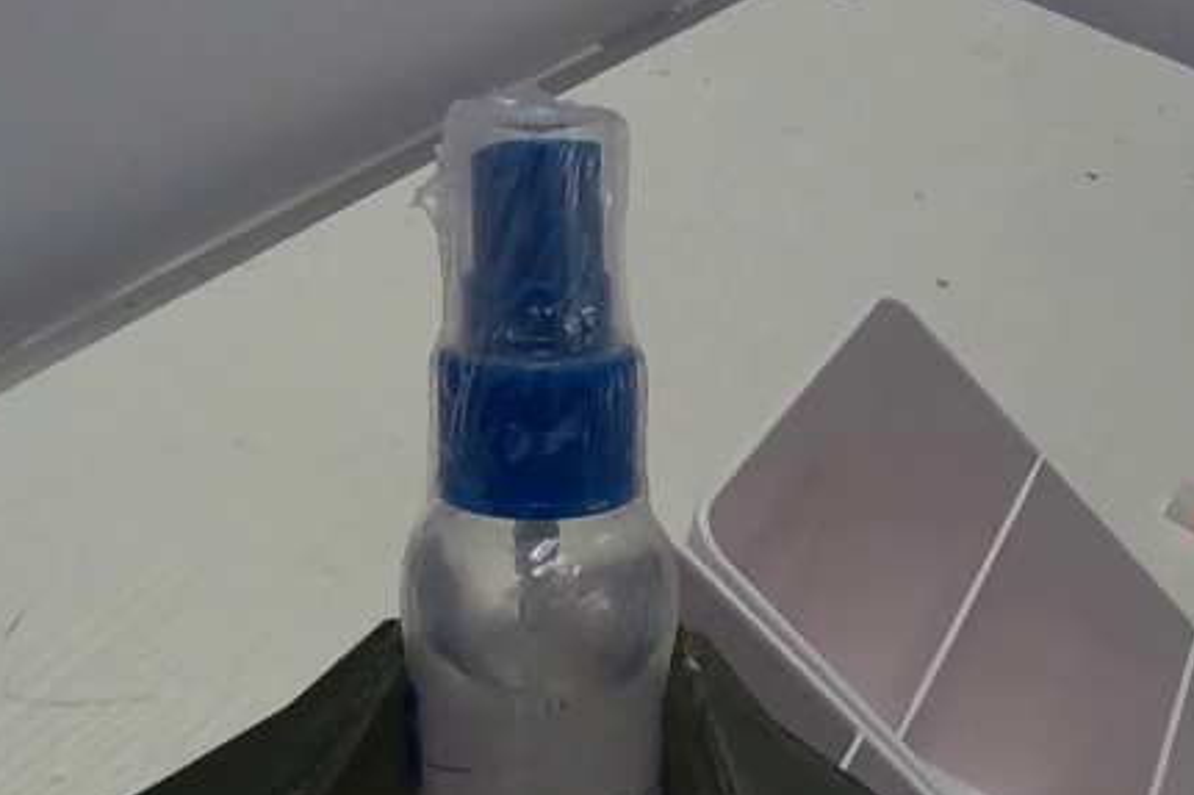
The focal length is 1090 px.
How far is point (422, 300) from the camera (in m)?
0.429
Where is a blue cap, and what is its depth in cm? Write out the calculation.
Position in the image: (538, 369)
Edges: (538, 139), (538, 516)
Span in the image = 516 - 139 = 377 px
Real span: about 3.8 cm
Depth = focal length * real span / span in the image = 1090 * 3.8 / 377 = 11.0 cm
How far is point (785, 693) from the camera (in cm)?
18.6
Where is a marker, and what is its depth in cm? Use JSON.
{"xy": [1192, 508], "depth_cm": 40.8}
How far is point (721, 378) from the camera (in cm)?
42.5
